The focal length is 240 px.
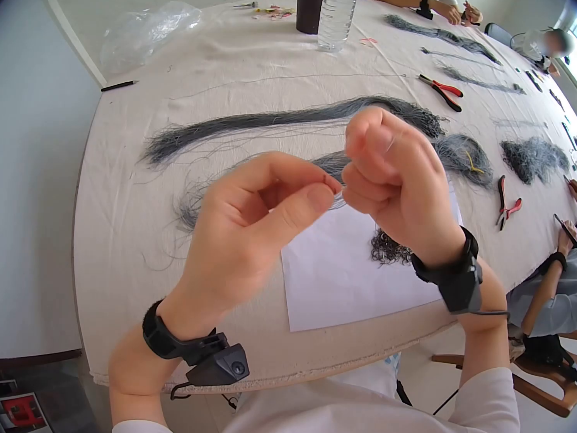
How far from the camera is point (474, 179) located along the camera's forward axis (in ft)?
1.09

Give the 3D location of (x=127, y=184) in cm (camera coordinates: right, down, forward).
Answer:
(-25.9, -5.4, 31.5)

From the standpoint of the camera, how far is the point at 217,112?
0.36 m

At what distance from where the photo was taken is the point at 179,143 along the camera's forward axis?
33.2 cm

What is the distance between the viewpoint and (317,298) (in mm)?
277

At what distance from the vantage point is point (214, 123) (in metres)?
0.35

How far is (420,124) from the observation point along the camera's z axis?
0.36 m

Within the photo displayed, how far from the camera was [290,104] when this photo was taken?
36.5cm

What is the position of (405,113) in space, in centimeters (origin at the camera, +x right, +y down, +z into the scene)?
(21.2, -18.8, 36.3)

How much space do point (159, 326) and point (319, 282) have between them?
0.19 metres

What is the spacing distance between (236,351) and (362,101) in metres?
0.41

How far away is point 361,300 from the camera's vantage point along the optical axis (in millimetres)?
277

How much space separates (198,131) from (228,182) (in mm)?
253

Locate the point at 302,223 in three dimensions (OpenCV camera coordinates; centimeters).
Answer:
(0.8, 0.4, 13.3)

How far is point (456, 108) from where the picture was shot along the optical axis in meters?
0.38
